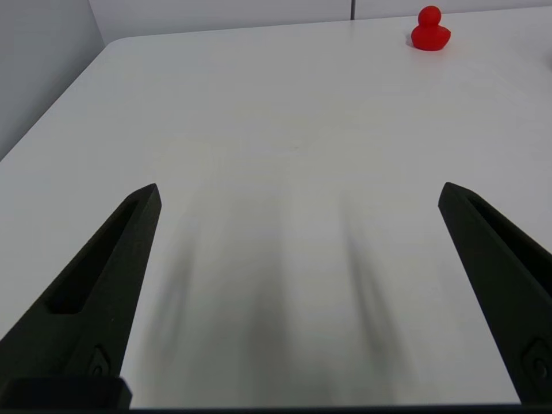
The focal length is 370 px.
**Question:** Quick one: depth of pixel <414, 255> in m? Leave out the unit.
**Answer:** 0.226

**Question:** Pixel <76, 163> farther than pixel <98, 305> by in m? Leave out the unit.
**Answer:** 0.254

**Question:** Compute the depth of pixel <19, 169> in camera coordinates. I need it in m. Leave out the unit.
**Answer:** 0.332

**Question:** what's the real distance pixel <395, 367> to pixel <19, 169>
I need it in m. Leave out the unit.
**Answer:** 0.345

**Question:** what depth is pixel <311, 364> at
I need it in m. Leave out the unit.
**Answer:** 0.181

**Question:** What is the direct line distance between pixel <76, 163> and pixel <391, 276> in m? Leave out the unit.
**Answer:** 0.284

**Question:** Could you tell me how far apart pixel <311, 364> and pixel <414, 255> really are in m? Leave out the unit.
**Answer:** 0.095

